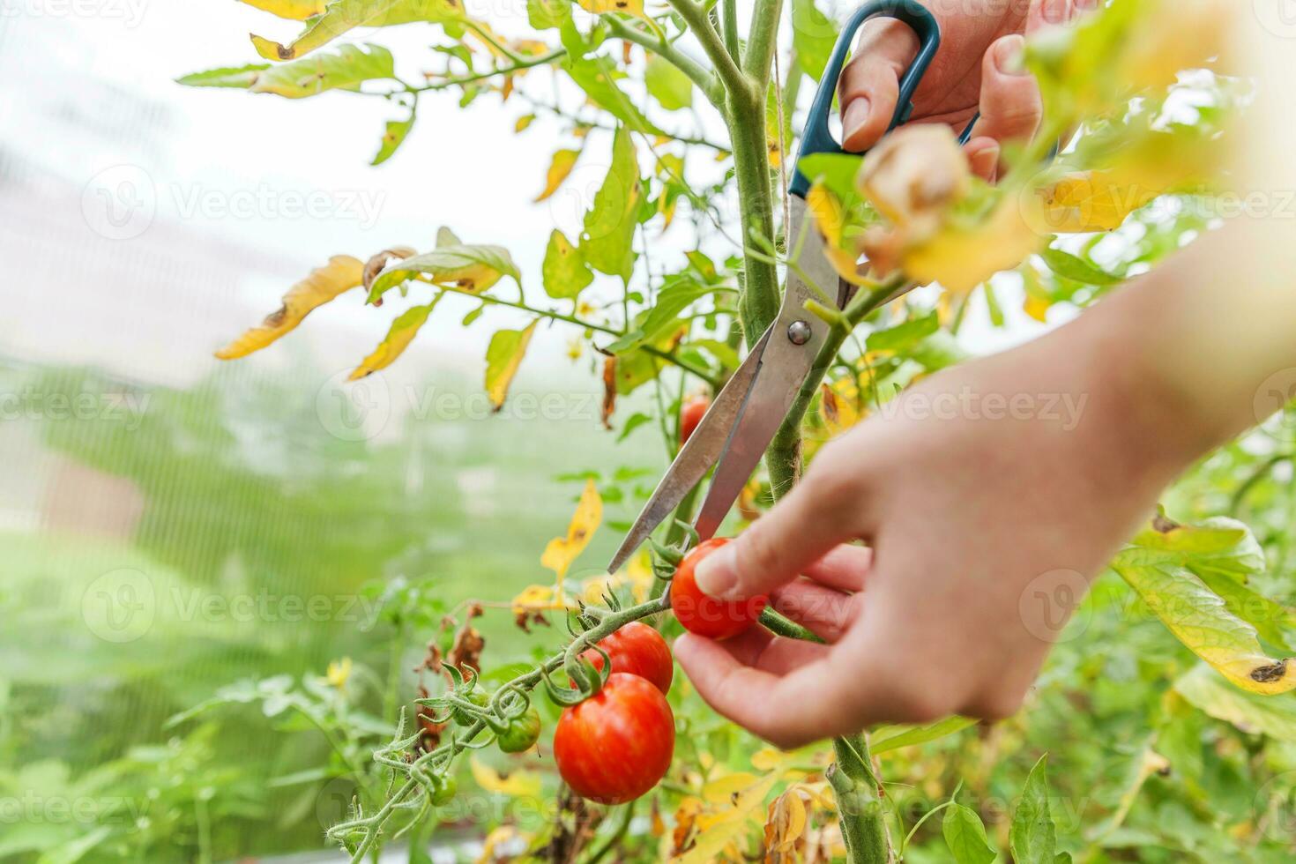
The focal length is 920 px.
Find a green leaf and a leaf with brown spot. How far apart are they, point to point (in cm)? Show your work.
Green leaf: pixel (305, 74), depth ~ 30.1 cm
Leaf with brown spot: pixel (298, 305), depth ~ 29.7 cm
Gap in the image plane ~ 7.6 cm
Depth gap = 30.1 - 29.7 = 0.4 cm
Straight-line distance = sqrt(gap in the image plane**2 + depth gap**2) = sqrt(7.6**2 + 0.4**2) = 7.6 cm
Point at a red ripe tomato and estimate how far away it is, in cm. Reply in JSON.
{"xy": [615, 741], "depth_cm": 23.3}
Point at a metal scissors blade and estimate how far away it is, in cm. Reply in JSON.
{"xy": [748, 397], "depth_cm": 25.1}
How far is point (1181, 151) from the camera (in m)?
0.144
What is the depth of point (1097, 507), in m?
0.186
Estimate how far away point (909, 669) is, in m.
0.175
